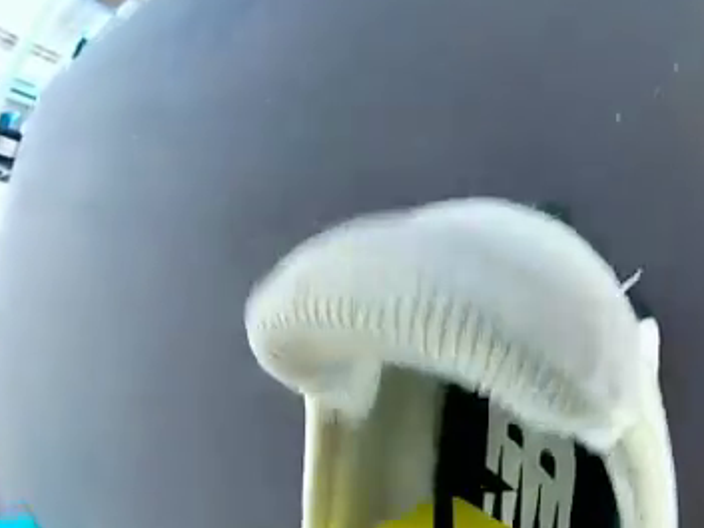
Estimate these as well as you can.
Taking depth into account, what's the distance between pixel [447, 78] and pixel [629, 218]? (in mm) 101 mm
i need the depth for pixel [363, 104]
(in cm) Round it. 20 cm
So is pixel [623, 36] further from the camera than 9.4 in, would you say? no
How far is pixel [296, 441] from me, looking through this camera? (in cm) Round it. 18 cm
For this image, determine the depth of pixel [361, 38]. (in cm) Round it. 21 cm
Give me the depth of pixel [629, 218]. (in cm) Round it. 13 cm
